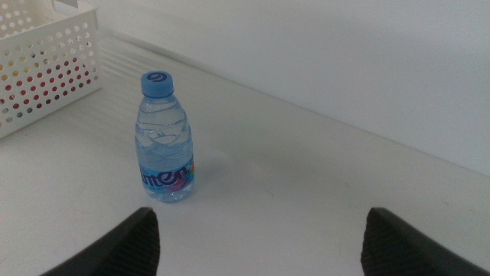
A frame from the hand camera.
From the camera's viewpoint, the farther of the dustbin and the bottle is the dustbin.
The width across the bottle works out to 6cm.
